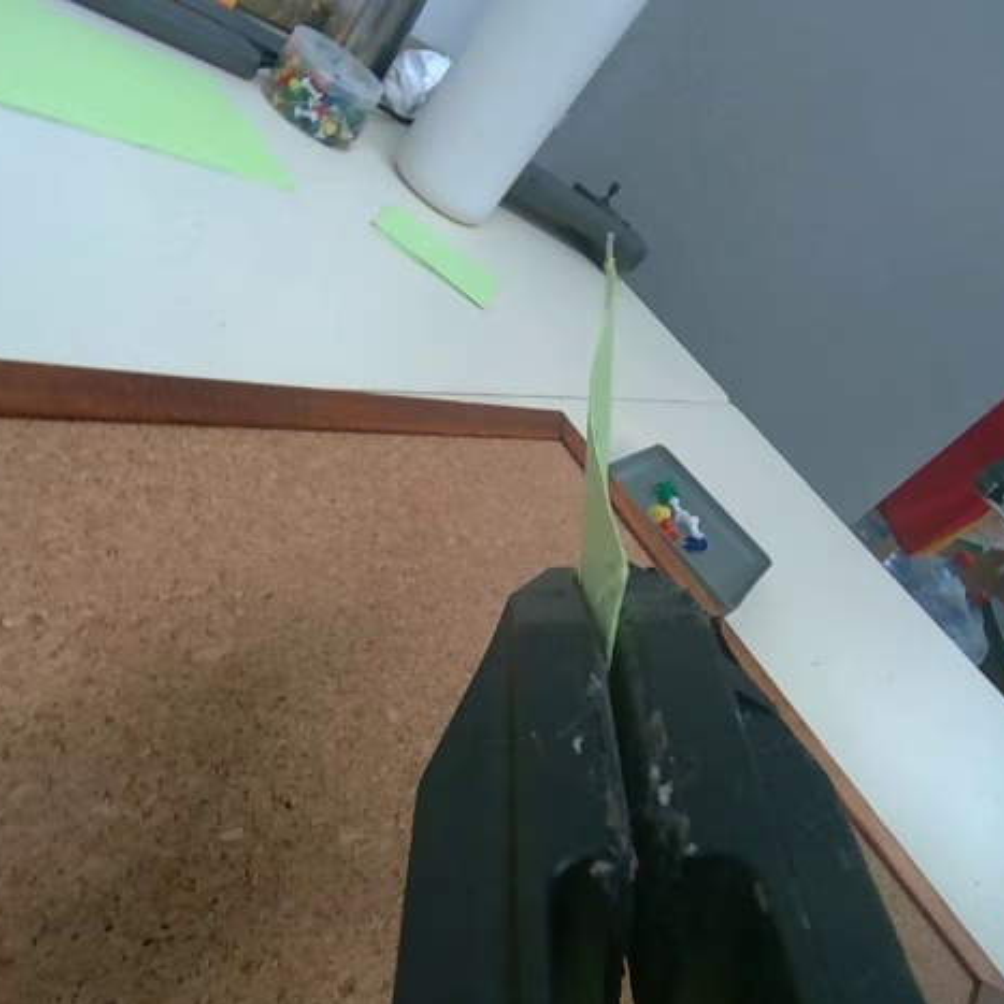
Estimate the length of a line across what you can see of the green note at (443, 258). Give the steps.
Physical span ≈ 8.1 cm
Endpoints: (380, 210), (493, 296)
Apparent span = √((493 − 380)² + (296 − 210)²) = 142 px
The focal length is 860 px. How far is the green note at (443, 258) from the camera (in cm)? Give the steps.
Depth = focal length × physical span ÷ apparent span = 860 × 8.1 ÷ 142 = 49.1 cm
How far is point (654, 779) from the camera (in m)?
0.06
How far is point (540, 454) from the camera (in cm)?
35.9
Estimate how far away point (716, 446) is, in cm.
60.2
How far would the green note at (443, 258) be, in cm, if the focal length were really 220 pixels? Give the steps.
Depth = focal length × physical span ÷ apparent span = 220 × 8.1 ÷ 142 = 12.5 cm
